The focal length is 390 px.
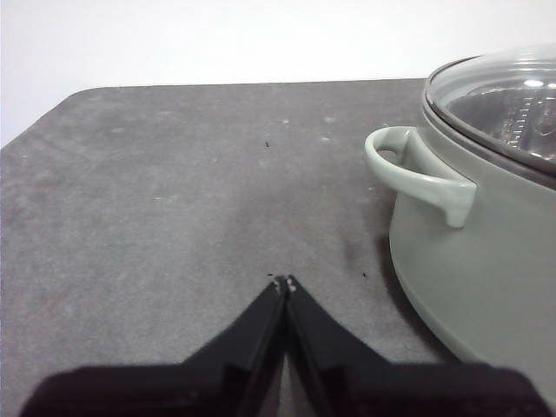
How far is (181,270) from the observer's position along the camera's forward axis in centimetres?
31.7

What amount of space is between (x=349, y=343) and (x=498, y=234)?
0.121 meters

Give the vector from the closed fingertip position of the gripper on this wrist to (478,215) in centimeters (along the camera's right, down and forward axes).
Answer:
(8.9, -2.4, 4.8)

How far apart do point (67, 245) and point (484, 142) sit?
33.1cm

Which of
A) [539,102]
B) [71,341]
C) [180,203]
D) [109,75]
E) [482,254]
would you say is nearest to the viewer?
[482,254]

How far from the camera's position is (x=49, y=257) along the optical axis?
0.332 m

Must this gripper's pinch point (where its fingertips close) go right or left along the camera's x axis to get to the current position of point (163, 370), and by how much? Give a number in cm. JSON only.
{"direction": "left", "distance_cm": 1.7}

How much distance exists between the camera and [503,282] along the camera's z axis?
0.179m

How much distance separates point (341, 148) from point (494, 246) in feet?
1.120

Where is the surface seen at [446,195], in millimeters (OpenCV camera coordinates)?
(75, -6, 183)

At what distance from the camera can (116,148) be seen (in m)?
0.513

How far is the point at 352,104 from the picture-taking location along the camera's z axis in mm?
640

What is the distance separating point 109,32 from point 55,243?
1.635 ft

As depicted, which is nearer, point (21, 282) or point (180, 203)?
point (21, 282)

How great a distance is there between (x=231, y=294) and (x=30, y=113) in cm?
69.4

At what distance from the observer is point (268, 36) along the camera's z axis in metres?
0.719

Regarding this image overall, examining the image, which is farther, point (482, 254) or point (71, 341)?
point (71, 341)

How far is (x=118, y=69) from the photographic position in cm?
73.3

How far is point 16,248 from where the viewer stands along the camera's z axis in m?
0.343

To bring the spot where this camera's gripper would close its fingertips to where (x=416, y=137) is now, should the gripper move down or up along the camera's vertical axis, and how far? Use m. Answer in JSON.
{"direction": "up", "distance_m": 0.068}

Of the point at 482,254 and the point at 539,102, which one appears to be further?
the point at 539,102

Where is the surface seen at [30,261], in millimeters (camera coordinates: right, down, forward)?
(-209, 44, 327)

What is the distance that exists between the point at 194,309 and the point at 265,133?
1.062 ft

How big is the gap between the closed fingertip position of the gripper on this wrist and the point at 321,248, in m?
0.208

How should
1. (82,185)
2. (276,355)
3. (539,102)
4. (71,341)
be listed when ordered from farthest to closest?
(82,185) → (539,102) → (71,341) → (276,355)

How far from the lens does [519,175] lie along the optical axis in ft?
0.532

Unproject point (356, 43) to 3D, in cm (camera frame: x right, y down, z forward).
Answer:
(13.3, -30.8, 73.4)
